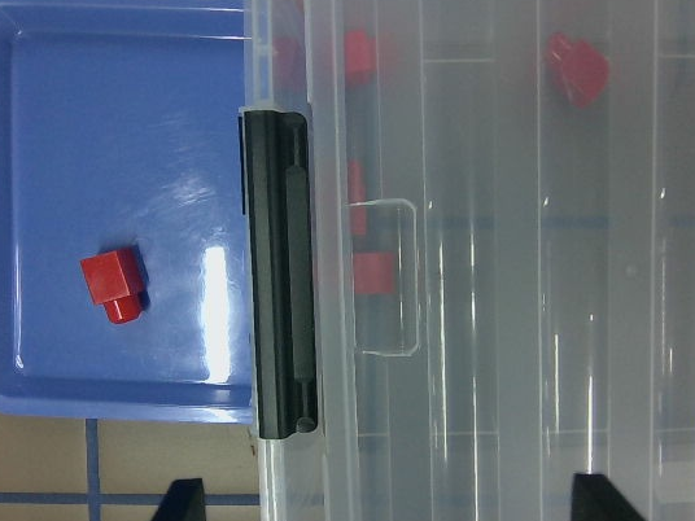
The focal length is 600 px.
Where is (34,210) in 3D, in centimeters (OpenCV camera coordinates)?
(-24.9, -4.0, 47.6)

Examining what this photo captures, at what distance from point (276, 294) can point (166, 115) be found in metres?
0.235

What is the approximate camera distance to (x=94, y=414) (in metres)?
0.459

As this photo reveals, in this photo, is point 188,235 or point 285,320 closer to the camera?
point 285,320

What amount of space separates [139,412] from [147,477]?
7.1 cm

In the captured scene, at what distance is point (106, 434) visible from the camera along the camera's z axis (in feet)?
1.606

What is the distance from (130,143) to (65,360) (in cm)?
18.4

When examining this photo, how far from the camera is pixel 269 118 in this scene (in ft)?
0.992

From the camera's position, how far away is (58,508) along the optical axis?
1.625 ft

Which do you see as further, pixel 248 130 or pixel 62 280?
pixel 62 280

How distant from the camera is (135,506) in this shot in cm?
49.5

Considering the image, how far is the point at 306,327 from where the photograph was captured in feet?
1.028

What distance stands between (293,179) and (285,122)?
29mm

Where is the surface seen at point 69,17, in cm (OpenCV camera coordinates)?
(-20.8, -18.2, 45.0)

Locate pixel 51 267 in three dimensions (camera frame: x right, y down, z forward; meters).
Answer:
(-0.238, 0.006, 0.479)

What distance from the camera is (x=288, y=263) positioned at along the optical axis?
12.18 inches

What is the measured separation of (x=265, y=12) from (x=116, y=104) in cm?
21.3

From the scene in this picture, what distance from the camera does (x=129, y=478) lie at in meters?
0.493

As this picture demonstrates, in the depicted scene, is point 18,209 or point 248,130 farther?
point 18,209

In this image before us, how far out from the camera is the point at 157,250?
18.83 inches

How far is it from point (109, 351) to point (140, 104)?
199 mm
